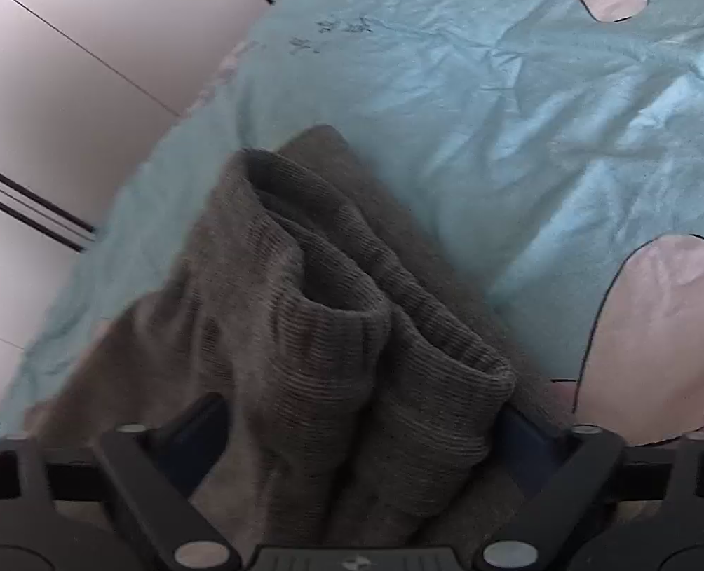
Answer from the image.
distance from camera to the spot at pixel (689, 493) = 2.5 inches
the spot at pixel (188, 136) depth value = 19.1 inches
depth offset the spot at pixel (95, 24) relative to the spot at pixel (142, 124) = -8.0 inches
